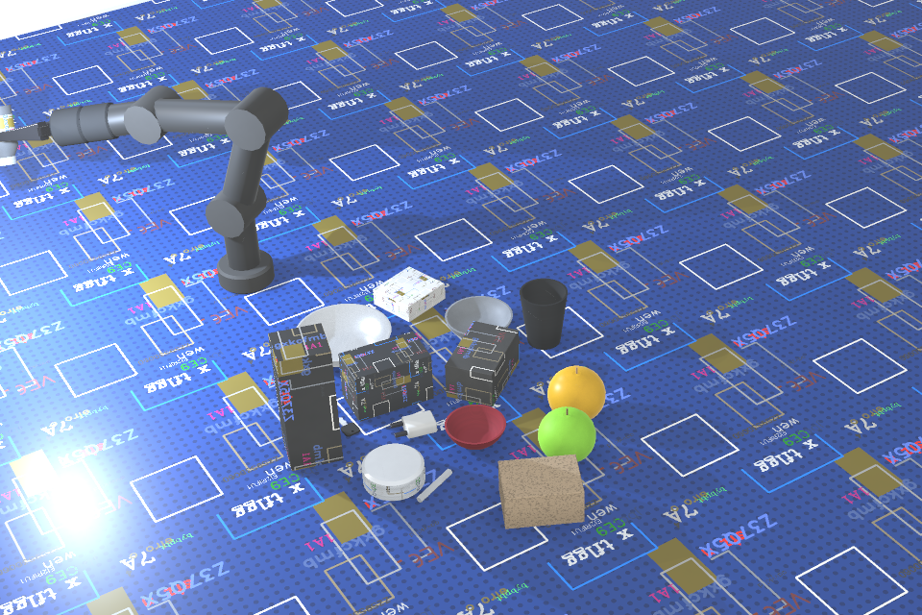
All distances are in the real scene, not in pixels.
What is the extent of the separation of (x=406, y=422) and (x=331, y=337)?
0.852 ft

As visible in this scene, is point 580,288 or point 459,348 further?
point 580,288

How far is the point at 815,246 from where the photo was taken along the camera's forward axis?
2445mm

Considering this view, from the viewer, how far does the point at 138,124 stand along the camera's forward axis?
7.800ft

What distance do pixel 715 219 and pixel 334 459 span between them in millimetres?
853

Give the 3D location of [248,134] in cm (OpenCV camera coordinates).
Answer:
(-31.7, -25.9, 220.6)

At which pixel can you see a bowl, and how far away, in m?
[477,312], 2.316 m

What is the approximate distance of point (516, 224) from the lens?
2536 mm

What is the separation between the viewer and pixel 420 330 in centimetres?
229.8

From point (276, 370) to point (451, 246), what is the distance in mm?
601

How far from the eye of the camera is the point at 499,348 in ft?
7.070

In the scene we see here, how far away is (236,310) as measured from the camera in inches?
92.88

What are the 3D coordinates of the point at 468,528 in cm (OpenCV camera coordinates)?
(0.9, 28.9, 193.9)

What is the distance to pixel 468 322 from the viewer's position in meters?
2.303

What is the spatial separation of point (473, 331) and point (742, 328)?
42.1cm

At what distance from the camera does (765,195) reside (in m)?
2.581

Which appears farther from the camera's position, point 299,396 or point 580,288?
point 580,288

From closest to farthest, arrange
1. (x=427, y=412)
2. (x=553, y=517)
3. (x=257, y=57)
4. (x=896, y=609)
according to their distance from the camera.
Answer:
(x=896, y=609) → (x=553, y=517) → (x=427, y=412) → (x=257, y=57)
